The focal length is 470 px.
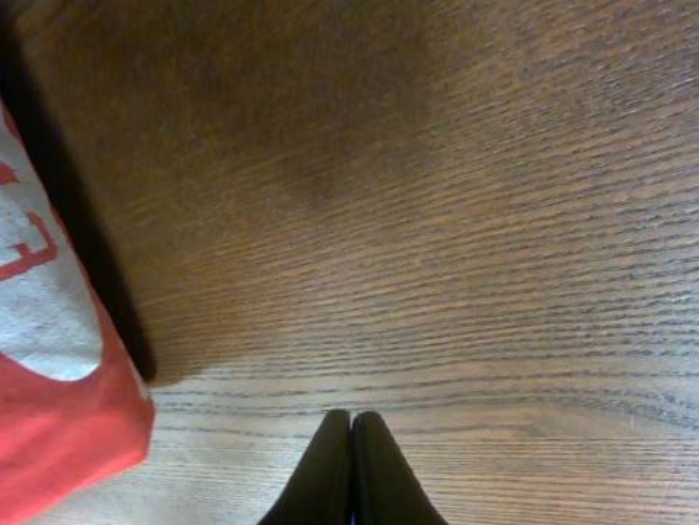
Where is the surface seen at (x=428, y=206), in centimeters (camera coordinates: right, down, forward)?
(2.2, -1.5, 13.0)

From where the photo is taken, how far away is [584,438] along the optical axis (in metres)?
0.14

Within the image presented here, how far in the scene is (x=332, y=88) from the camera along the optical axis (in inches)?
5.06

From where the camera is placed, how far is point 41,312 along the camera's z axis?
0.516ft

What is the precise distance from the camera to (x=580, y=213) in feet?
0.38

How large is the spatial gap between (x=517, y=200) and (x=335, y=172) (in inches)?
2.02

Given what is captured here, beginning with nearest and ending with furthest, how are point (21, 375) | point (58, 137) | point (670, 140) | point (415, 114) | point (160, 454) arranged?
point (670, 140)
point (415, 114)
point (21, 375)
point (58, 137)
point (160, 454)

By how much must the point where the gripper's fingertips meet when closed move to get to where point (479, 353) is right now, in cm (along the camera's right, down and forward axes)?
(3.9, -0.7, 4.6)

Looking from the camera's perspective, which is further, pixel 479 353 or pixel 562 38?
pixel 479 353

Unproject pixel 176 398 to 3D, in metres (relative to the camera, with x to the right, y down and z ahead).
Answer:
(-0.078, 0.062, 0.214)

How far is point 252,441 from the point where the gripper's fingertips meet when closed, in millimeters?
123

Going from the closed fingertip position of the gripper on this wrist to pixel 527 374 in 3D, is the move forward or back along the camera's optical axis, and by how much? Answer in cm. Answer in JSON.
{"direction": "forward", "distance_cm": 4.2}

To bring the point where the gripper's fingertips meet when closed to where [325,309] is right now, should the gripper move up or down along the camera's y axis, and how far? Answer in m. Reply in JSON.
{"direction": "up", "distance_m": 0.019}

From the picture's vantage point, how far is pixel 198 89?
147 mm

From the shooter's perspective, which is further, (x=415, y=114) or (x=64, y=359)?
(x=64, y=359)

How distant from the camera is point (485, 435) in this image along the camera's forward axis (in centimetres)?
15.1

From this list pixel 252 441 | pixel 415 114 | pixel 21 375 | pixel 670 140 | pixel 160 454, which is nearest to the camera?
pixel 670 140

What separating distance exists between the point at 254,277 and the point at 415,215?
0.07 meters

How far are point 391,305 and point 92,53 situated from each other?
131 millimetres

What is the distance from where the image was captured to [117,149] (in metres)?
0.17

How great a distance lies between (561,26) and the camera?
0.334 ft

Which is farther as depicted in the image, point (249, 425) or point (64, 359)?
point (249, 425)

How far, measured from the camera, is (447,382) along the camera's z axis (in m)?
0.15

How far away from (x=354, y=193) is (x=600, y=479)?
0.368 feet

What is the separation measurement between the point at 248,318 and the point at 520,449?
103 millimetres

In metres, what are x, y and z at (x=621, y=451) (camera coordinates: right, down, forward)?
(0.078, 0.054, 0.134)

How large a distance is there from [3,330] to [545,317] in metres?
0.16
